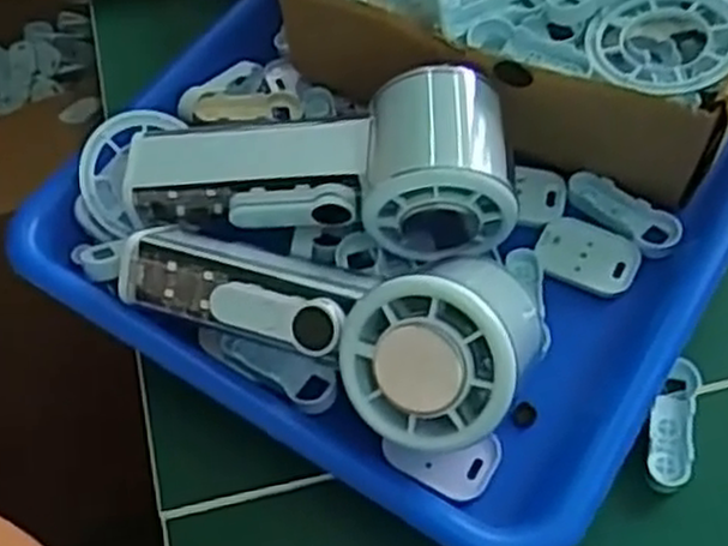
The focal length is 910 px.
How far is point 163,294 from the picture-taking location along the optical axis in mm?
344

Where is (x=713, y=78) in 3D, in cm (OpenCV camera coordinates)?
(12.6, -7.0, 33.9)

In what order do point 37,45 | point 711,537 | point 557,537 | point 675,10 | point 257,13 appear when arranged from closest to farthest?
1. point 557,537
2. point 711,537
3. point 675,10
4. point 257,13
5. point 37,45

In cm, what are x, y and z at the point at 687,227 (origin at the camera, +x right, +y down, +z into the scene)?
(12.9, -1.8, 37.6)

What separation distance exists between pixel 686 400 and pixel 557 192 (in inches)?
4.04

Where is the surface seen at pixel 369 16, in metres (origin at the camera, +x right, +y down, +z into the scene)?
(0.002, -0.103, 0.368)

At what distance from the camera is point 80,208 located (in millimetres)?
382

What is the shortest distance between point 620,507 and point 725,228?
0.12 meters

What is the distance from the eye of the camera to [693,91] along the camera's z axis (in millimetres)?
340

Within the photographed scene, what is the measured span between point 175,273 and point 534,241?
5.76 inches

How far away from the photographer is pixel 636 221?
0.39 metres

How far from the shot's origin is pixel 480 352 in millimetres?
288

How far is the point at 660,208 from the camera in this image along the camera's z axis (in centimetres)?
38.3

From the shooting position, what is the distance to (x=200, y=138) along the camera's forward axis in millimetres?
377

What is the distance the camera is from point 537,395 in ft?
1.13

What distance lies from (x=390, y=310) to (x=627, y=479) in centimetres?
10.7

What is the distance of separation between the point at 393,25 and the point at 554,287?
12.3 centimetres

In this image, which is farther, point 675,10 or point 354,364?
point 675,10

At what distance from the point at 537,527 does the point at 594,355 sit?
3.18 inches

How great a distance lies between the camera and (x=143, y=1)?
0.49 m

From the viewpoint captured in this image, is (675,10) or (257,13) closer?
(675,10)

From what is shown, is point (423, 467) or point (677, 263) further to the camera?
point (677, 263)

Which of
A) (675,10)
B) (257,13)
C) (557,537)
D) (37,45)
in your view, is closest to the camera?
(557,537)
